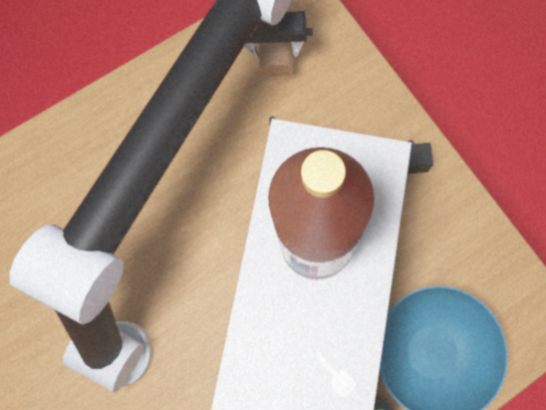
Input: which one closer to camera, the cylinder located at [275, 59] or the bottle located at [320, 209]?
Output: the bottle
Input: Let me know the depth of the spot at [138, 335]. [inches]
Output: 38.7 inches
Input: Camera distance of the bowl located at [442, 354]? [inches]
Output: 38.6 inches
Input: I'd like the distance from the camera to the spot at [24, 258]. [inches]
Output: 25.1 inches
